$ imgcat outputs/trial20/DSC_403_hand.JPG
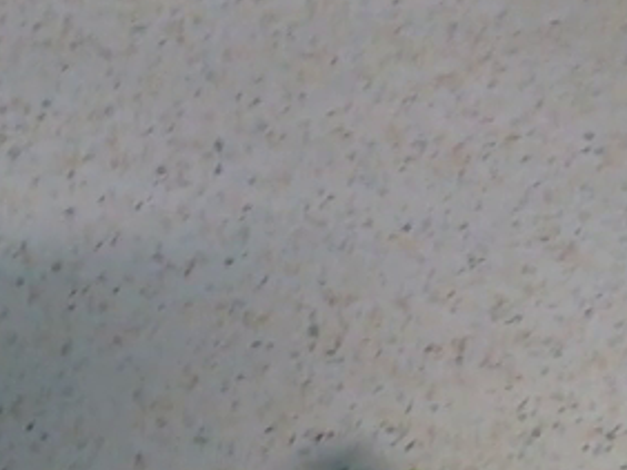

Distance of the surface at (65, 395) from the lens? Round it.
The depth is 0.27m.
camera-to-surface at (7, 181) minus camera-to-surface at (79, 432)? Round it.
Estimated 0.04m.
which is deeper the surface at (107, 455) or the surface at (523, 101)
The surface at (523, 101), by depth.
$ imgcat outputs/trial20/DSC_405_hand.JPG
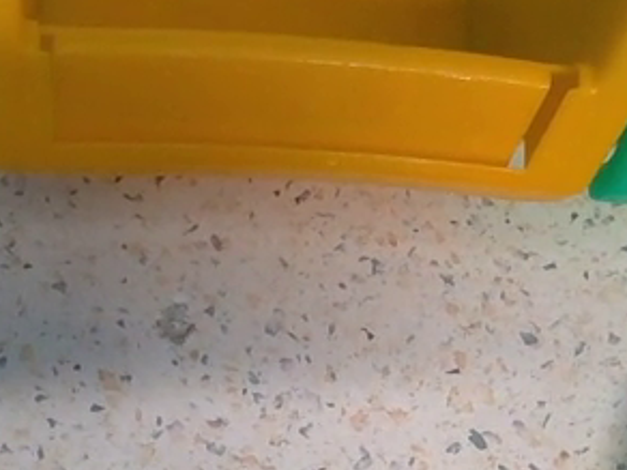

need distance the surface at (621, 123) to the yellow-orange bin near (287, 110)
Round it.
About 0.06m apart.
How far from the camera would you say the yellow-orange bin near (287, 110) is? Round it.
It's about 0.15m away.
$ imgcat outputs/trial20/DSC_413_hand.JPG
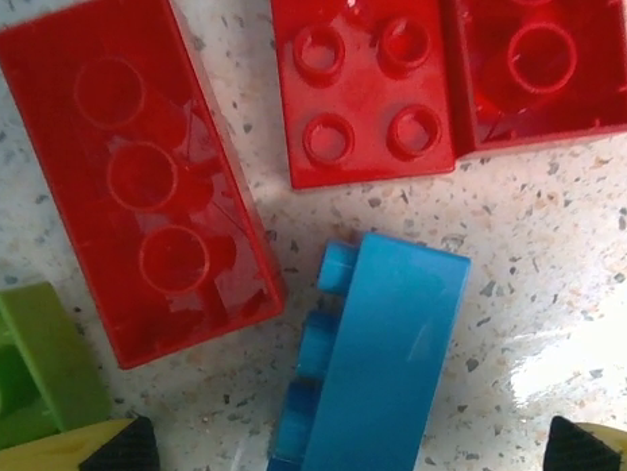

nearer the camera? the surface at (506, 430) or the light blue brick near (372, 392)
It's the light blue brick near (372, 392).
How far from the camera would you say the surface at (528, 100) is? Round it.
The camera is 0.10m from the surface at (528, 100).
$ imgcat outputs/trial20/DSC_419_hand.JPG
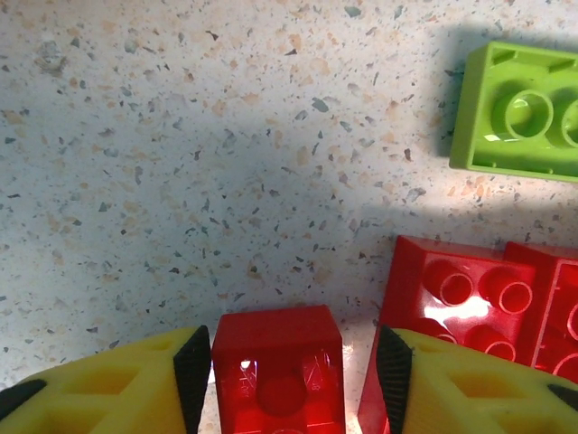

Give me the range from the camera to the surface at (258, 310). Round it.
About 0.11m.
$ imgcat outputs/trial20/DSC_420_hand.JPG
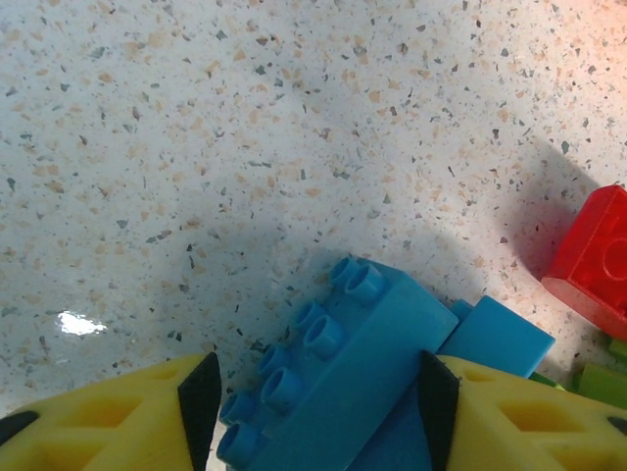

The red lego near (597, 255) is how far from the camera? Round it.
The red lego near (597, 255) sits about 0.11m away.
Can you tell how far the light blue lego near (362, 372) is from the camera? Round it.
Somewhere near 0.09m.
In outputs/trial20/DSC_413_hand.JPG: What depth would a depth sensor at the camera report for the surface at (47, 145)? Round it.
I'd say 0.10m.
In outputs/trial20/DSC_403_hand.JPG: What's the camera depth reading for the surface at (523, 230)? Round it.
The surface at (523, 230) sits about 0.36m away.
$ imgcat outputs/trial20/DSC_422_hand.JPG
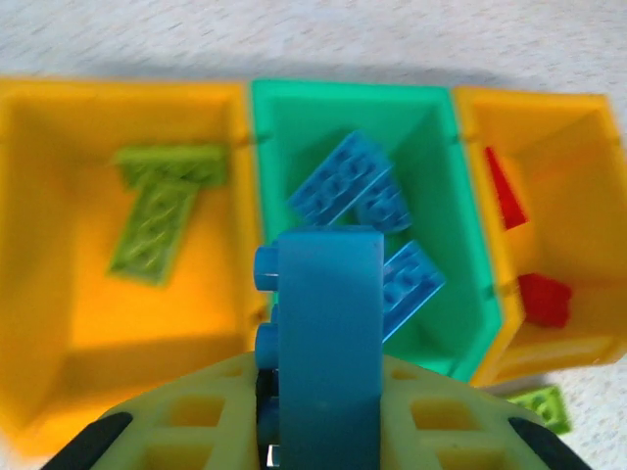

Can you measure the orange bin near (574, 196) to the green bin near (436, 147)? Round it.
Looks like 0.13m.
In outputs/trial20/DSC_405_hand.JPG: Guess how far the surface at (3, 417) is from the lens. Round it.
0.16m or so.
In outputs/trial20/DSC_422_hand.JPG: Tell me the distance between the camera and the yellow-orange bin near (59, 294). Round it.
0.21m, roughly.
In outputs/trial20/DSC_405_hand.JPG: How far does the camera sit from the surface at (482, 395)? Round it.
Close to 0.19m.
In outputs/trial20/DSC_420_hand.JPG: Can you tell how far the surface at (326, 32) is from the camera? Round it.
About 0.11m from the camera.
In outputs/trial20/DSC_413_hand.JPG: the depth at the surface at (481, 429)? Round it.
Its depth is about 0.12m.
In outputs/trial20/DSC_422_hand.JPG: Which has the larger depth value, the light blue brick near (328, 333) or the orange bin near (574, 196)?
The orange bin, I'd say.
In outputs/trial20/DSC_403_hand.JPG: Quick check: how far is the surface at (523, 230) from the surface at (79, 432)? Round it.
I get 0.20m.
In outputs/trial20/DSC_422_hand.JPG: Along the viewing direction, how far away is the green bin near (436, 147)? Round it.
Roughly 0.23m from the viewpoint.
